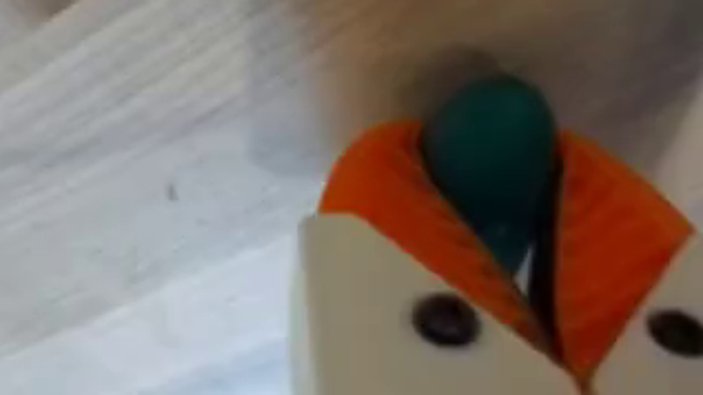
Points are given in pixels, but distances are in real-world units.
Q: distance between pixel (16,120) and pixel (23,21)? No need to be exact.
24 mm

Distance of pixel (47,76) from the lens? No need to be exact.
137 mm

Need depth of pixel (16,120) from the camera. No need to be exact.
146 mm

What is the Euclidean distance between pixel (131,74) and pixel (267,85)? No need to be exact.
24 mm

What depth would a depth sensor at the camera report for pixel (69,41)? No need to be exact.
132 mm

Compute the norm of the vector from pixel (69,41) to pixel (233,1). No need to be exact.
30 mm

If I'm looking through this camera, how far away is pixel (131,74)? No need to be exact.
138 mm

